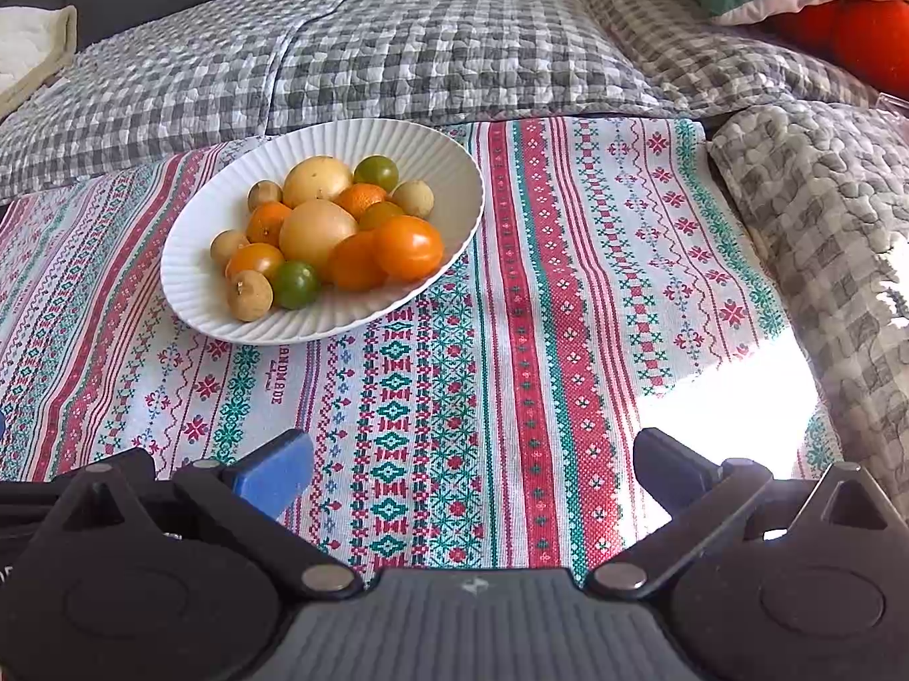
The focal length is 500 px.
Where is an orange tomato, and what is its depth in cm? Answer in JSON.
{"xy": [408, 248], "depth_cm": 23.5}
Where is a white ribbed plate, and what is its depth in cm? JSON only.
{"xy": [193, 287], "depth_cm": 26.6}
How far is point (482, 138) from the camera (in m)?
0.364
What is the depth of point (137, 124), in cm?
41.0
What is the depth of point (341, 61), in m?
0.415
